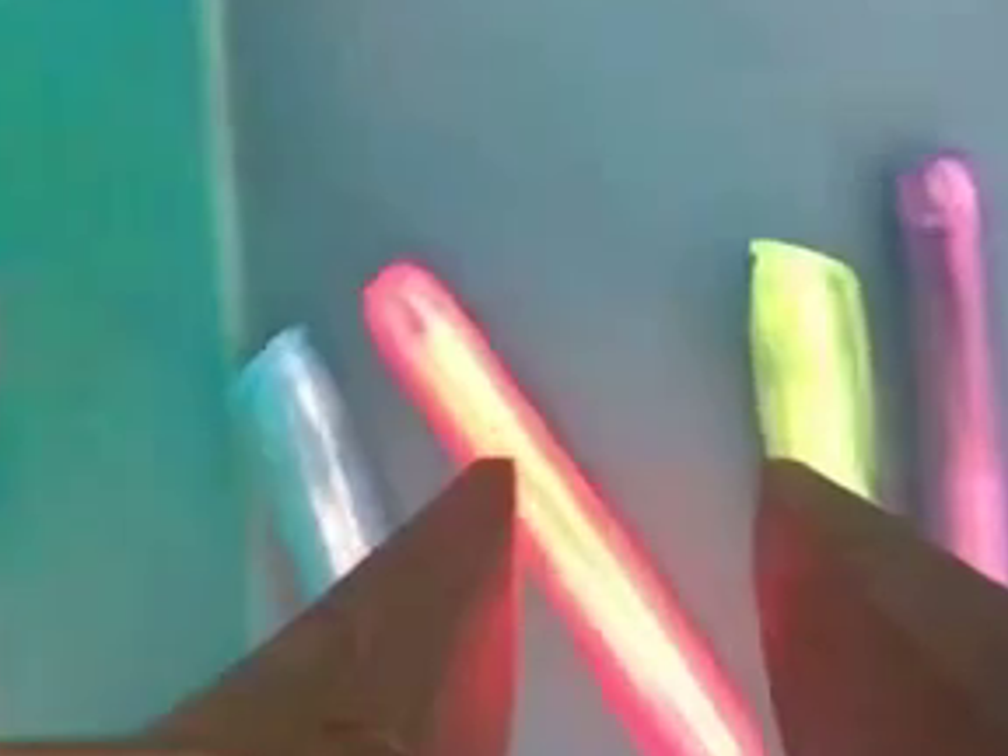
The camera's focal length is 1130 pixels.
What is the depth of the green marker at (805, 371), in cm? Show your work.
Real size ≈ 1.6 cm
Edge pixels: (750, 375), (872, 367)
Size in pixels = √((872 − 750)² + (375 − 367)²) = 122 px
Depth = focal length × real size / size in pixels = 1130 × 1.6 / 122 = 14.8 cm
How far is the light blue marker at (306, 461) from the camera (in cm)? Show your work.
Real size ≈ 1.5 cm
Edge pixels: (250, 483), (354, 443)
Size in pixels = √((354 − 250)² + (483 − 443)²) = 111 px
Depth = focal length × real size / size in pixels = 1130 × 1.5 / 111 = 15.3 cm
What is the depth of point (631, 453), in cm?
15.5
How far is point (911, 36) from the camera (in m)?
0.145
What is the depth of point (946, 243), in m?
0.144
